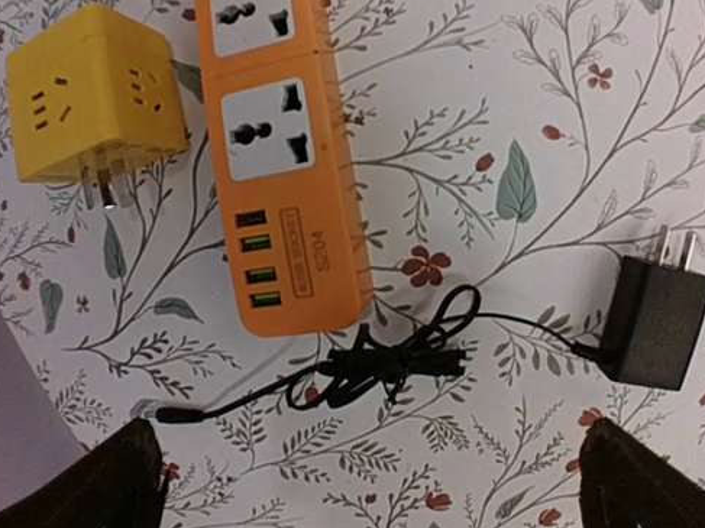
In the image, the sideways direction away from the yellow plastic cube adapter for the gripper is right.
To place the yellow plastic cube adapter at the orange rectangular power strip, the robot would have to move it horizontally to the right in the image.
